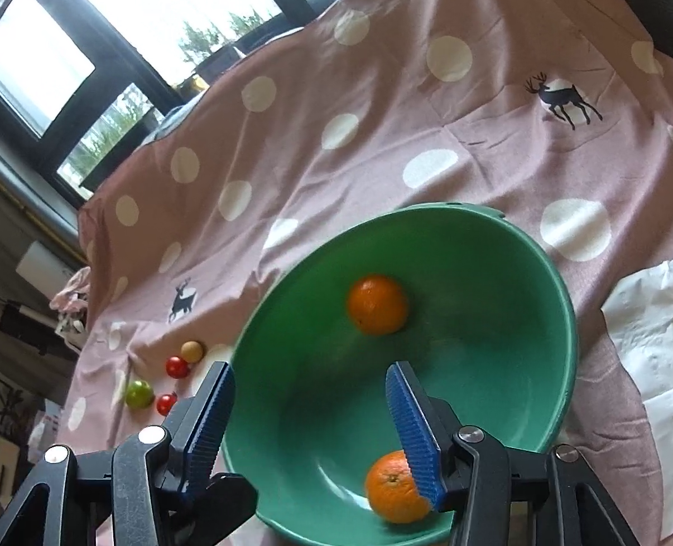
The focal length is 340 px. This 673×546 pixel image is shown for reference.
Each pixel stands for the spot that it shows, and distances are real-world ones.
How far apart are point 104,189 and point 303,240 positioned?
0.561 m

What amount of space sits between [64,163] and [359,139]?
139.5 centimetres

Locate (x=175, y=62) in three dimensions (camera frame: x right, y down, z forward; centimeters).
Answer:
(-58.7, -79.9, 101.2)

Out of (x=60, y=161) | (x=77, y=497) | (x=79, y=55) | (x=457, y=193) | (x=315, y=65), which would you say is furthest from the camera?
(x=60, y=161)

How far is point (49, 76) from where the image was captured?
85.4 centimetres

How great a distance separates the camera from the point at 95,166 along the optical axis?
1.166 m

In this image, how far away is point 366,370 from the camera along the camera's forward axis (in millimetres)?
242

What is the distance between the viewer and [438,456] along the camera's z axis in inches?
2.81

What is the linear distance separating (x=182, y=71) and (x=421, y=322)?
129.6cm

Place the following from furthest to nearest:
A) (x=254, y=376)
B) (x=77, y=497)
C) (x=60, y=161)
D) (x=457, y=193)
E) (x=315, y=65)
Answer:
(x=60, y=161) > (x=315, y=65) > (x=457, y=193) > (x=254, y=376) > (x=77, y=497)

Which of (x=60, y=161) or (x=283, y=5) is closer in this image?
(x=283, y=5)

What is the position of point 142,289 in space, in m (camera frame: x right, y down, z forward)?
(-0.380, 0.032, 0.598)

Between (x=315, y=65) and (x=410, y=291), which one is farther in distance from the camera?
(x=315, y=65)

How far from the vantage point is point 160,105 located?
101.9 cm

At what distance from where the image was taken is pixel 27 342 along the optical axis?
1.007 meters

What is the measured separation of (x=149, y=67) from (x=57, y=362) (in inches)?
70.11

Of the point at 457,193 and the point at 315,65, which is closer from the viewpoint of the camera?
the point at 457,193

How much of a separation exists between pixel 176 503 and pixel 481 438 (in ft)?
0.246

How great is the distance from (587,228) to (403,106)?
0.308m

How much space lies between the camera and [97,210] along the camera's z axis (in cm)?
63.3

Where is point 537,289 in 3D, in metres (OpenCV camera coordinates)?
(0.104, 0.008, 0.156)

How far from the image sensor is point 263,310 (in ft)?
0.774

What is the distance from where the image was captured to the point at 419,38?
400 millimetres
